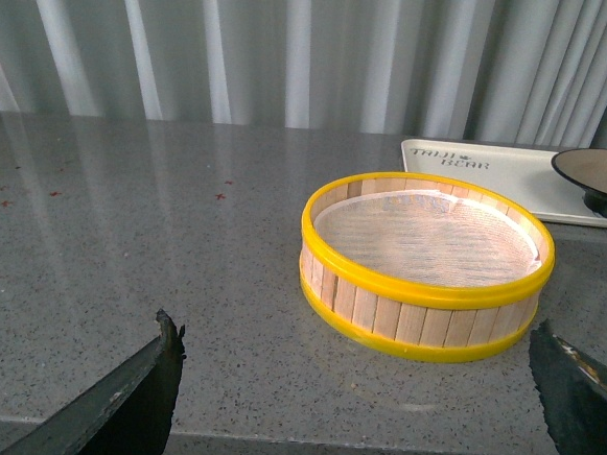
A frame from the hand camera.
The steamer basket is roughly 0.19 metres across.
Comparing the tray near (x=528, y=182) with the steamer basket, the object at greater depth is the tray.
